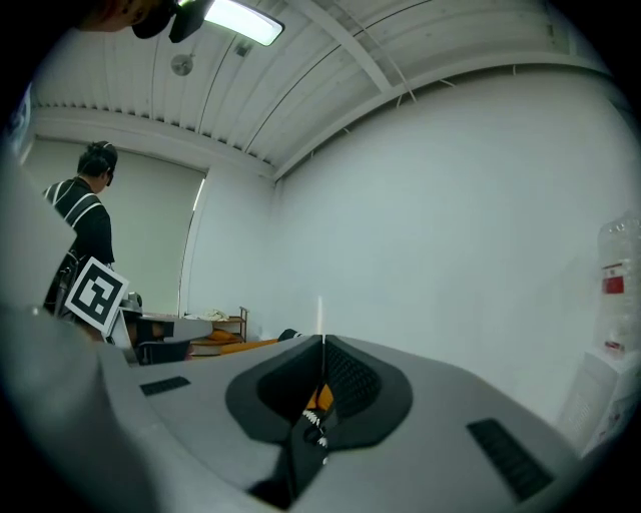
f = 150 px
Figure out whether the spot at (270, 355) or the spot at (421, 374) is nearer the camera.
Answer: spot at (421, 374)
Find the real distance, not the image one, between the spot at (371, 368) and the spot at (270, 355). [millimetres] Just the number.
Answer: 51
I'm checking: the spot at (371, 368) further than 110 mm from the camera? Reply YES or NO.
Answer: NO
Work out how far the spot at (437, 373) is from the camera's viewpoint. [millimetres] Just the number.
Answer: 46
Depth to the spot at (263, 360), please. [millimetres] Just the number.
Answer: 64
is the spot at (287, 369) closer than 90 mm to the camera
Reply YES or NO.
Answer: YES
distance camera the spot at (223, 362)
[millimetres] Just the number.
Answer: 55
